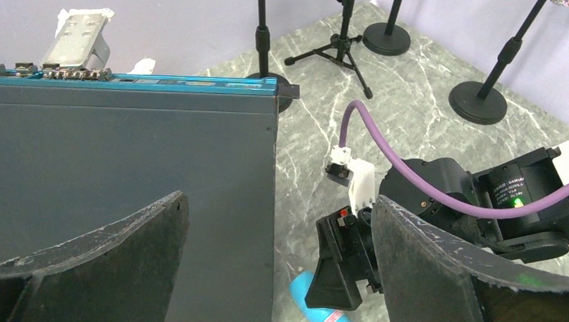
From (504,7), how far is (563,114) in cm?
24.3

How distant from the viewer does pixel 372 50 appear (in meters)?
0.79

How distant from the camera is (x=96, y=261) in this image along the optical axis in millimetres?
81

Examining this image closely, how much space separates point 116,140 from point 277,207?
0.947ft

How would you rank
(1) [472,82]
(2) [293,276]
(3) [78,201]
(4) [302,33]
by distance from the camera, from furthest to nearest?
(4) [302,33] → (1) [472,82] → (2) [293,276] → (3) [78,201]

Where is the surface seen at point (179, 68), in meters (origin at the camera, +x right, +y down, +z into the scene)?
(-0.208, -0.185, 0.705)

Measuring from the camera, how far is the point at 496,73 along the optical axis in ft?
2.04

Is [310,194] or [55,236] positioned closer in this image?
[55,236]

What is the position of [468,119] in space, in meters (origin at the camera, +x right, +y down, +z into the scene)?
(0.354, -0.080, 0.666)

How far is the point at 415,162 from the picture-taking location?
30.5 cm

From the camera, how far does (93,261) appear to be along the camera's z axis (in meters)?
0.08

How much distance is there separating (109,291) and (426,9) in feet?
3.04

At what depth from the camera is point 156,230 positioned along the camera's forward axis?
0.11 meters

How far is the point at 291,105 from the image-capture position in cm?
68.3

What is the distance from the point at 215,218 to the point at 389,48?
60.3 cm

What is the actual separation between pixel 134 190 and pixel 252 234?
0.12m

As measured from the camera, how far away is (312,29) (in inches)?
32.83

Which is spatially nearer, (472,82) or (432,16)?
(472,82)

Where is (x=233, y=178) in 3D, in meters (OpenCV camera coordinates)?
(-0.047, 0.016, 0.329)

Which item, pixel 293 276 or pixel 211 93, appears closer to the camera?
pixel 211 93

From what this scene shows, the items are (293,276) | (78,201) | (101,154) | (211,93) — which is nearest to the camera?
(211,93)

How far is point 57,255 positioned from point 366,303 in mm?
451

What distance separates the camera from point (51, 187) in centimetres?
34.0
